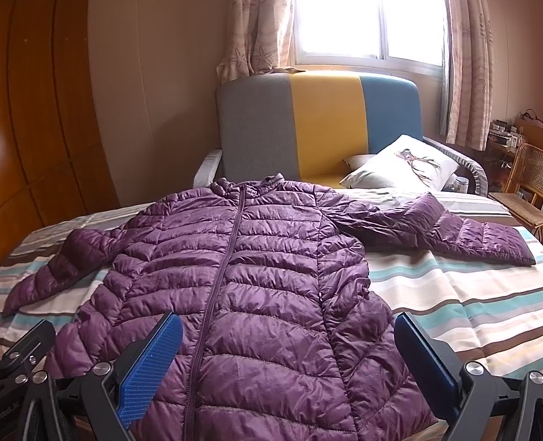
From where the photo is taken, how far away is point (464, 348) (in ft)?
0.679

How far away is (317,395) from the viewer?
0.178 m

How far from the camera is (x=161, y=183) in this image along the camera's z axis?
166.9 centimetres

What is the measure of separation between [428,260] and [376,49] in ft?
5.210

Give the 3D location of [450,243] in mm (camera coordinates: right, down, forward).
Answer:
(307, 34, 363)

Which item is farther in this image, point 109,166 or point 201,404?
point 109,166

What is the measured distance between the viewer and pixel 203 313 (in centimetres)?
27.4

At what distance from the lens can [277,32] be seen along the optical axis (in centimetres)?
109.3

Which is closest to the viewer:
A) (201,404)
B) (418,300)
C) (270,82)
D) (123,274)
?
(201,404)

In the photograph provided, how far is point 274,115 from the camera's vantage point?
3.896 ft

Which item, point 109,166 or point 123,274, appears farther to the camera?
point 109,166

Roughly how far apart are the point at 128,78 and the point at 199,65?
497 mm

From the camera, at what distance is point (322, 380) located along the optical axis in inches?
7.62

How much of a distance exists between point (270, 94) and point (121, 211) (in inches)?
34.78

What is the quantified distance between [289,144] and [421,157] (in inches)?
24.50

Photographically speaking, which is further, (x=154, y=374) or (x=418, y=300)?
(x=418, y=300)

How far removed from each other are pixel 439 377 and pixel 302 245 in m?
0.341

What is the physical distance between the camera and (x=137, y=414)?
0.200 ft

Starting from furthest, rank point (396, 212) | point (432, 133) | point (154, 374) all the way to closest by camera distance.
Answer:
point (432, 133)
point (396, 212)
point (154, 374)

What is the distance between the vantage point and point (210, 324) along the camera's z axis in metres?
0.252

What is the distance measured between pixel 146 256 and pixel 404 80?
4.970 feet

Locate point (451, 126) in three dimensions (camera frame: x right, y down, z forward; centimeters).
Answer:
(115.7, -64.9, 129.9)

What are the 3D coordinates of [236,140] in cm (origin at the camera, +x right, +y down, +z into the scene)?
(-17.6, -39.7, 121.8)
